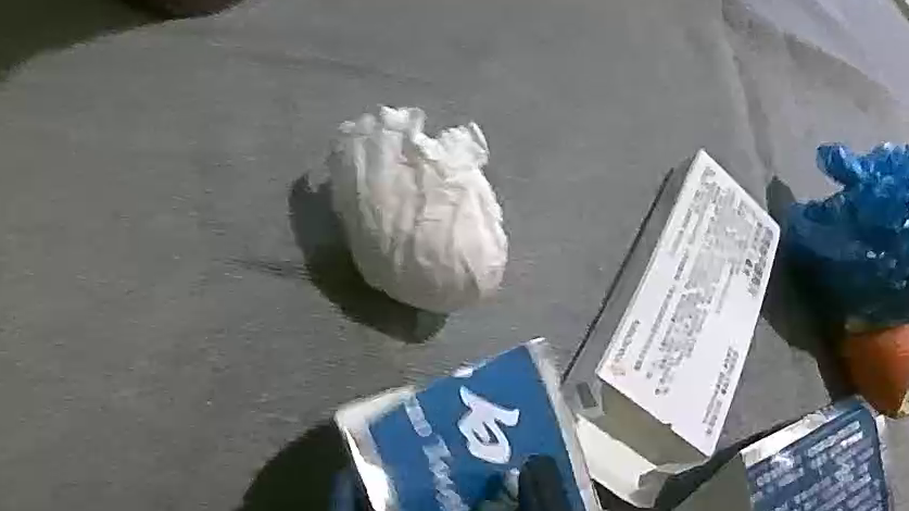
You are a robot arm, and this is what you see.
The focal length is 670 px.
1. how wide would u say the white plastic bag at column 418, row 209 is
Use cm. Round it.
Approx. 4cm
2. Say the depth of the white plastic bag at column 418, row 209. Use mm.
Approx. 152mm
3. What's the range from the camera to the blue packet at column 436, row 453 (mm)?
Approx. 129mm
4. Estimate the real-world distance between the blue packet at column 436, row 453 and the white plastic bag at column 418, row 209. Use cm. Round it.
Approx. 6cm
